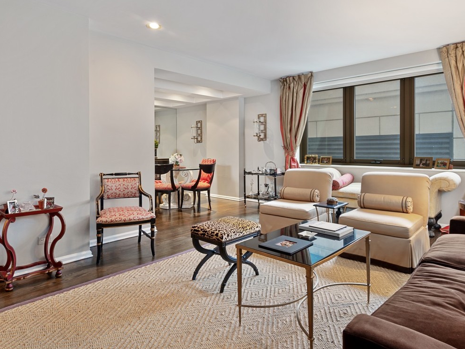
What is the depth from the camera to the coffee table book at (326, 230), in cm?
220.8
